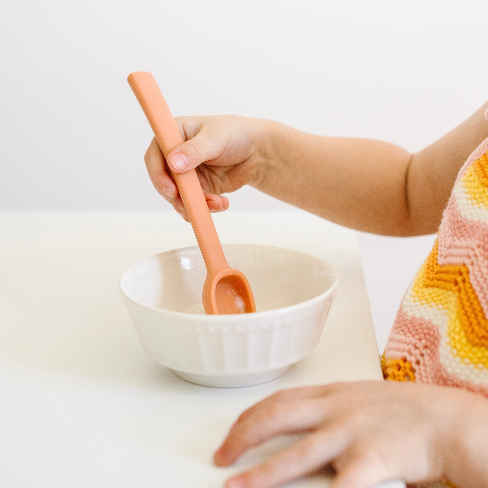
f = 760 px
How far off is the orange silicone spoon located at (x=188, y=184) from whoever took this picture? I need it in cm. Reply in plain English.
Its depth is about 46.5cm.

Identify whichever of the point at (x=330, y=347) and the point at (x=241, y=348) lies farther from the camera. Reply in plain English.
Looks like the point at (x=330, y=347).

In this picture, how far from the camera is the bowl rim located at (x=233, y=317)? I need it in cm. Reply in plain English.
Close to 35.1cm.

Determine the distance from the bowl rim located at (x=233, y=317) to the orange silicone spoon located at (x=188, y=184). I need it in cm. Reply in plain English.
roughly 13.7cm

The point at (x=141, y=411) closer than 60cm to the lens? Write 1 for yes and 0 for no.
1

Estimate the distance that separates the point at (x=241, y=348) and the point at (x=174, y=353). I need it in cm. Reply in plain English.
The distance is about 3.3cm.

